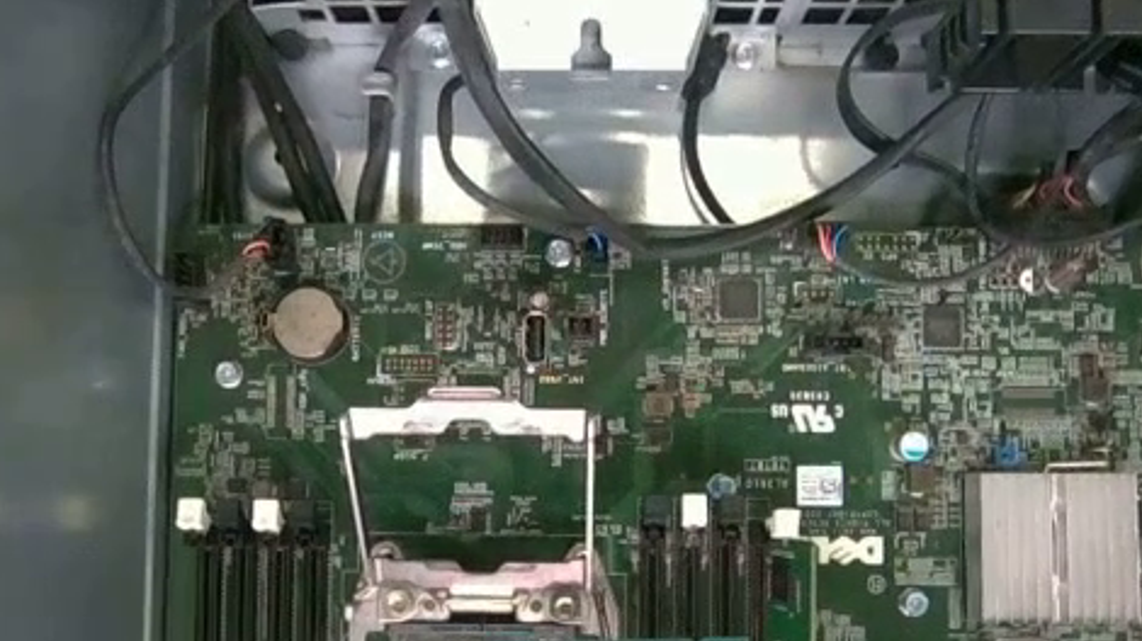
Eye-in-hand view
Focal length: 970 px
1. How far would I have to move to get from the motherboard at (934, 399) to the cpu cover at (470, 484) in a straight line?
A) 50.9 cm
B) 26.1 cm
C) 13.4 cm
C
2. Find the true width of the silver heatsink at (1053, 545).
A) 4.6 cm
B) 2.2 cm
A
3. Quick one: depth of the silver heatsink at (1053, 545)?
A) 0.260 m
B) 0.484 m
A
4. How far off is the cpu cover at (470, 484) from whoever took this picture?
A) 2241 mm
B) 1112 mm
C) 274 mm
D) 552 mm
C
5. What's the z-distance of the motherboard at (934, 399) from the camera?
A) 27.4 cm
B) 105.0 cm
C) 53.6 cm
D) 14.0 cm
A
